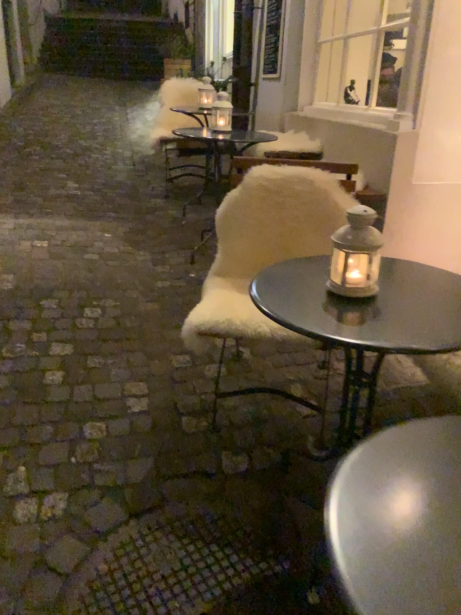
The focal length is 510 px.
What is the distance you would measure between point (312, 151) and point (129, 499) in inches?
86.9

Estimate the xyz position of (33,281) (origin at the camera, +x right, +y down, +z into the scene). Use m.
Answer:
(-1.06, -0.11, 2.77)

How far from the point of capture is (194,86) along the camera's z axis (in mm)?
4039

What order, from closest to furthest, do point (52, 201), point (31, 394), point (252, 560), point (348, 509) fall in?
point (348, 509), point (252, 560), point (31, 394), point (52, 201)

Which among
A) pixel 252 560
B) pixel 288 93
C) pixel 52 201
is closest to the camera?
pixel 252 560

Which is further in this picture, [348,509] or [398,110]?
[398,110]

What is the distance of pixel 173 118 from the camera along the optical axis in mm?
4344

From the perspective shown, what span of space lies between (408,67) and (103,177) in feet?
9.72

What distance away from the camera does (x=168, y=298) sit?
8.95 feet

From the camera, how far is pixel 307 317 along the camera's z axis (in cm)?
110

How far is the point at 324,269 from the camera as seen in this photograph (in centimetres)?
135

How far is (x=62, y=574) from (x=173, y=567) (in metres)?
0.29

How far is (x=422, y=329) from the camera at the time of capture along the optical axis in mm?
1052

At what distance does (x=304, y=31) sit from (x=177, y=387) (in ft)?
10.3

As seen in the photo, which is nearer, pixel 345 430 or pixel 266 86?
pixel 345 430

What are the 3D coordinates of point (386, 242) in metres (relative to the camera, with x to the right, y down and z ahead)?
(0.84, -0.31, 2.73)

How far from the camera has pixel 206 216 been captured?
385 cm

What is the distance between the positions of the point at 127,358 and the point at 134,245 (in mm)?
1267

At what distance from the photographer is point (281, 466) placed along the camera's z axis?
1734mm

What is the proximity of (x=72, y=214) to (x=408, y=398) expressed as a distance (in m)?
2.76

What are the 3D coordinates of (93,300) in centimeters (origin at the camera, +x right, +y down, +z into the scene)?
(-70, 0, 265)

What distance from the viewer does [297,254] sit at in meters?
1.85

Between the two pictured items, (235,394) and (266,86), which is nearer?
(235,394)
